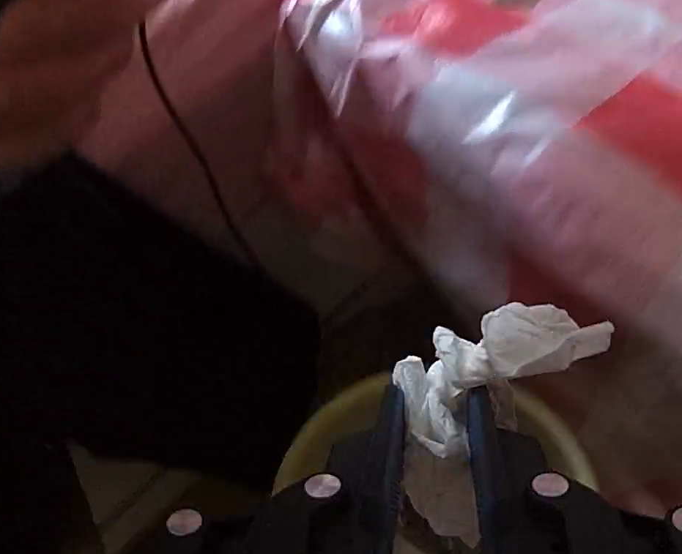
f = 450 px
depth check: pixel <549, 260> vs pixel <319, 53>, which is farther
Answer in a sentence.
Between pixel <549, 260> and pixel <319, 53>, the greater distance from the camera belongs to pixel <319, 53>.
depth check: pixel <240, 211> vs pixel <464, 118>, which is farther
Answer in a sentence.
Between pixel <240, 211> and pixel <464, 118>, the greater distance from the camera belongs to pixel <240, 211>.
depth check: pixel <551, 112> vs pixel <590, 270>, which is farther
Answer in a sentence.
Between pixel <551, 112> and pixel <590, 270>, the greater distance from the camera belongs to pixel <551, 112>.
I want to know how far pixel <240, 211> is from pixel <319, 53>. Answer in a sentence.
Pixel <319, 53> lies at a distance from pixel <240, 211> of about 14.9 cm.
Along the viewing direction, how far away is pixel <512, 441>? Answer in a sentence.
Pixel <512, 441> appears at a camera distance of 8.6 cm.
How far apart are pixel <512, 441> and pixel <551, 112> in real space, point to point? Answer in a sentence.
The real-world distance between pixel <512, 441> and pixel <551, 112> is approximately 10.9 cm.
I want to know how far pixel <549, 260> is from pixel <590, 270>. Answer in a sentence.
A string stretched from pixel <549, 260> to pixel <590, 270> would measure 1.4 cm.
